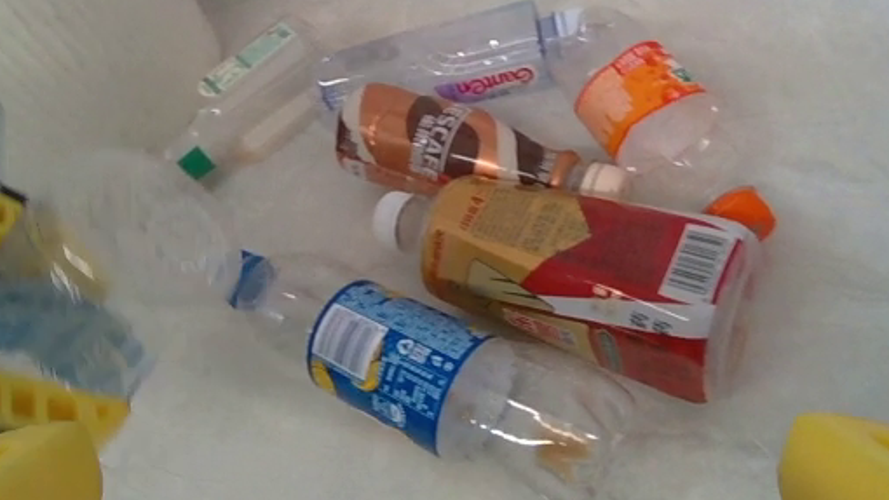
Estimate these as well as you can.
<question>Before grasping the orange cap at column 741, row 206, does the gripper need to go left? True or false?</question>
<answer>False</answer>
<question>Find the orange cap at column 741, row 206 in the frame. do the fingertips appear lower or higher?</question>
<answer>The fingertips are lower in the frame.</answer>
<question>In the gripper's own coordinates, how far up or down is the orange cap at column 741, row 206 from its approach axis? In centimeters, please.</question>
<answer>Shift 6.8 cm down.</answer>
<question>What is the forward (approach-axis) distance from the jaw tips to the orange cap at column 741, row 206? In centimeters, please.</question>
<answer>Around 20.7 cm forward.</answer>
